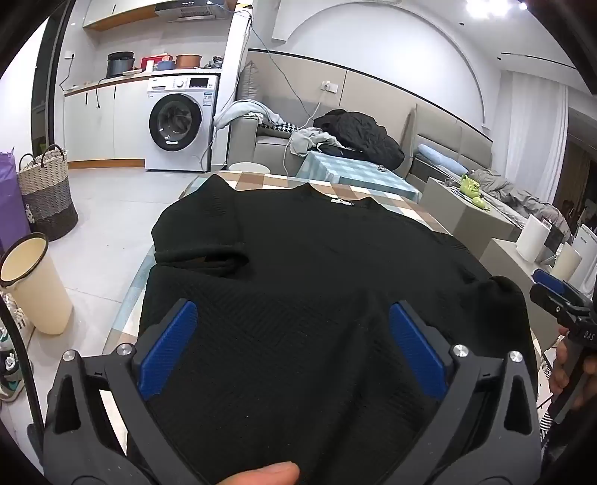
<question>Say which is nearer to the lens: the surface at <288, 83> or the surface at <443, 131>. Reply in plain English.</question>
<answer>The surface at <288, 83>.</answer>
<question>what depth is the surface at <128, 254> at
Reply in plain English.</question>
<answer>Estimated at 3.4ft.</answer>
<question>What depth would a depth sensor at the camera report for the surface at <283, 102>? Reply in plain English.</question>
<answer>I'd estimate 7.3ft.</answer>
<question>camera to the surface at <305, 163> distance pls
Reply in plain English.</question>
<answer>5.9ft, roughly.</answer>
